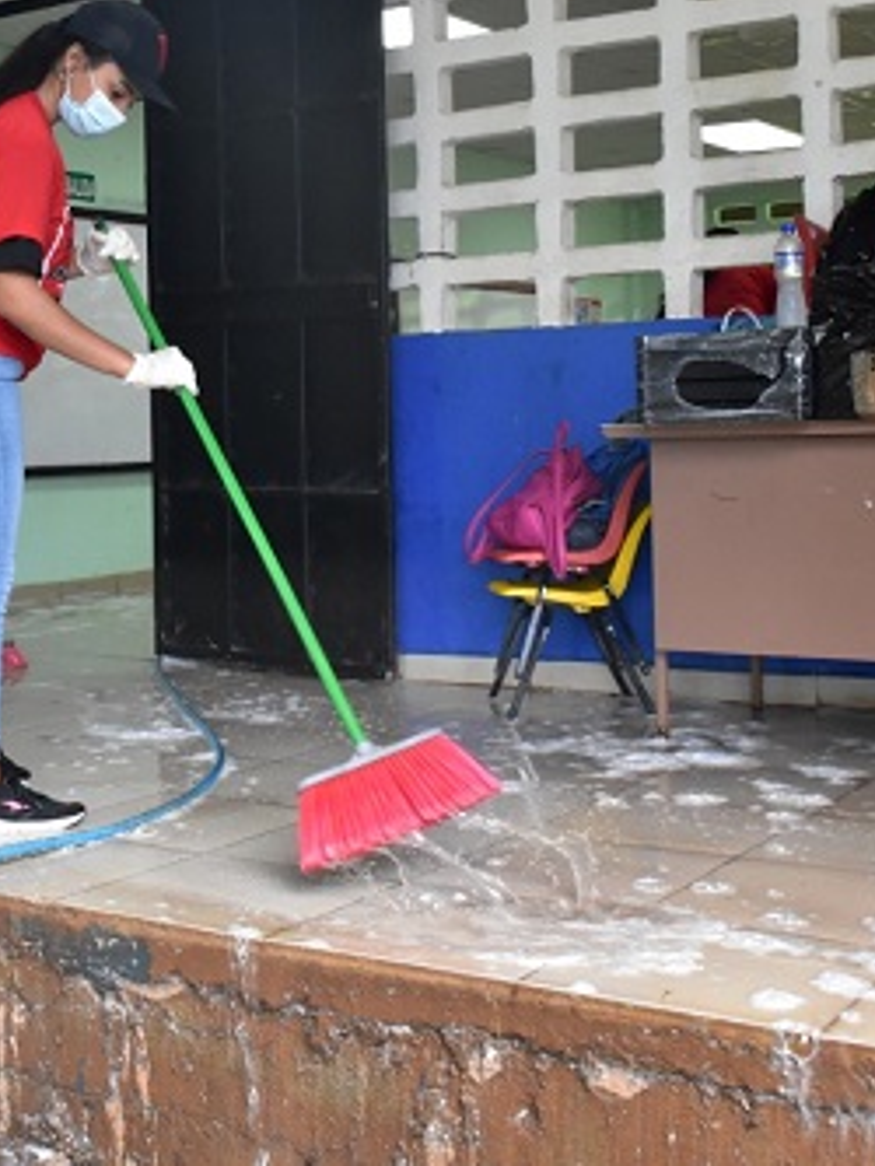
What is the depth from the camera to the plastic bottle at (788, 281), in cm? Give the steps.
Opposite edges: (787, 223), (792, 328)
Physical size parallel to the image plane ~ 23.7 cm
Apparent size = sqrt((792 - 787)**2 + (328 - 223)**2) = 105 px
Focal length ~ 1760 px
Depth = focal length * physical size / apparent size = 1760 * 23.7 / 105 = 397.3 cm
